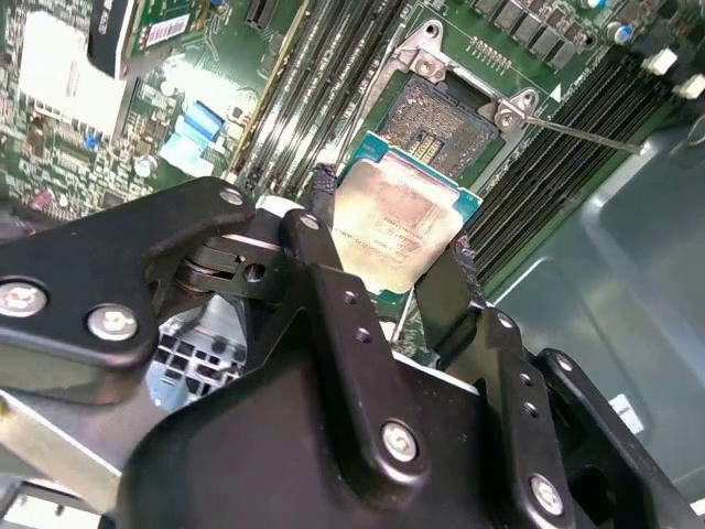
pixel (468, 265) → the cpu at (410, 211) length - 2.6 centimetres.
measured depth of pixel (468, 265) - 14.4 centimetres.
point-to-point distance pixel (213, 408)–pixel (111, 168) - 21.5 centimetres.
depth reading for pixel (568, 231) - 23.6 centimetres.
